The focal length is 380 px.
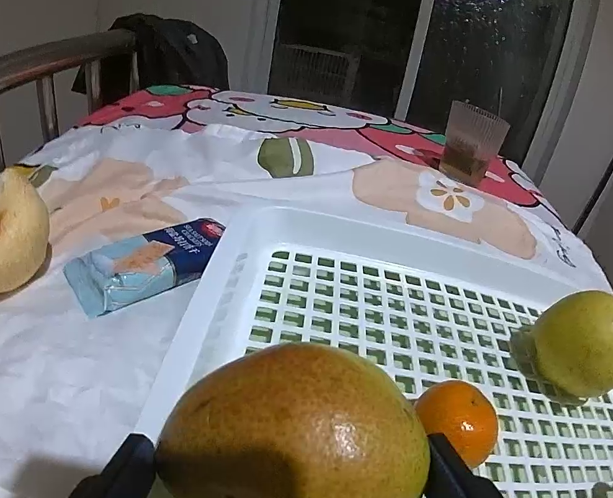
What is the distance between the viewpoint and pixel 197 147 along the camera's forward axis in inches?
16.00

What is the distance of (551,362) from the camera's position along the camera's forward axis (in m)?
0.188

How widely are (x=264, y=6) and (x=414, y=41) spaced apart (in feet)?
2.457

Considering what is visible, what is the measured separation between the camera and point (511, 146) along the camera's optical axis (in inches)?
71.85

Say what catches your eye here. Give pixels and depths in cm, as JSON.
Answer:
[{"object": "green pear", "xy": [586, 342], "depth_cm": 17.0}, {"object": "large green-orange mango", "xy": [295, 447], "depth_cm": 7.7}, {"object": "blue snack packet", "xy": [139, 264], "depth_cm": 21.4}, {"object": "white slotted basket", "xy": [205, 304], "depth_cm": 17.3}]

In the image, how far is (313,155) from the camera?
41.2cm

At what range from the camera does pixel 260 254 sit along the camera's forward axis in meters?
0.253

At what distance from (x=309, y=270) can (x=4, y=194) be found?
20.8 cm

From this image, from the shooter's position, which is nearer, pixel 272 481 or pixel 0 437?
pixel 272 481

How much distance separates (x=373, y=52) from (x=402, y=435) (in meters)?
2.059

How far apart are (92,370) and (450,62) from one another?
79.86 inches

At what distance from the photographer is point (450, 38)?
1.619m

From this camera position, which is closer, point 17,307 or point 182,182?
point 17,307

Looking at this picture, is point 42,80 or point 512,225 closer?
point 512,225

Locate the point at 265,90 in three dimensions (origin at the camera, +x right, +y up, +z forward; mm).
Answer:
(-209, 899, 2000)

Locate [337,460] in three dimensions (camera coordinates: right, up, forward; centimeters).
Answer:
(0.7, -4.7, 7.6)

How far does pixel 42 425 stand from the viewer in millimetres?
121

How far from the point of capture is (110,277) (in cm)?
20.0
